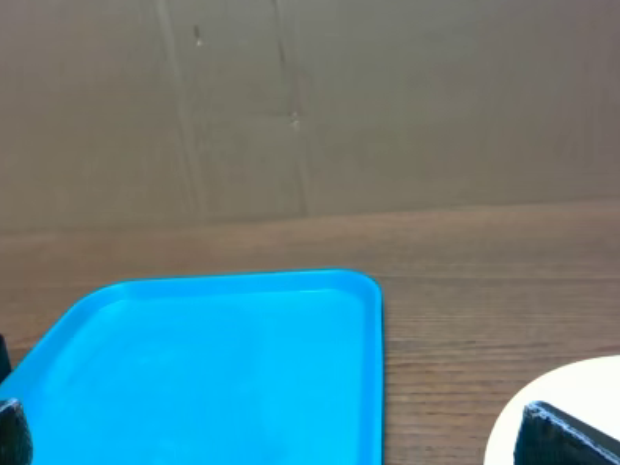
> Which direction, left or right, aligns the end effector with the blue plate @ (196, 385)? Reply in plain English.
For the blue plate, it's left.
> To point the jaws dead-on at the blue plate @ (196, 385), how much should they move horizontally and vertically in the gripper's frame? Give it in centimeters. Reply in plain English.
The gripper should go 5.7 centimeters to the left and 18.7 centimeters down.
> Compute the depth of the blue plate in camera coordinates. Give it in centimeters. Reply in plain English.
Estimated at 38.4 centimeters.
